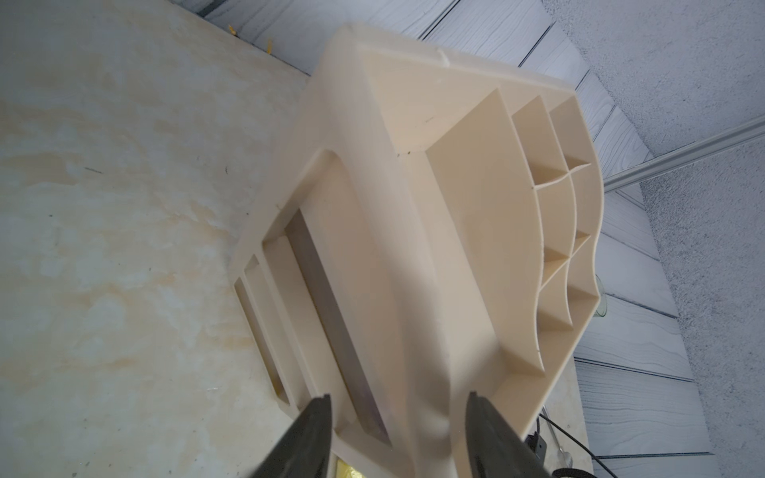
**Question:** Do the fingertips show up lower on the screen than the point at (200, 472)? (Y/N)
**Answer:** N

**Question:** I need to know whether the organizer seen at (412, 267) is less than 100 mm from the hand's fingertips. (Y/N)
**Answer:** Y

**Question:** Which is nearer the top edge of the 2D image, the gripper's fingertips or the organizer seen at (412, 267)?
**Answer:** the organizer seen at (412, 267)

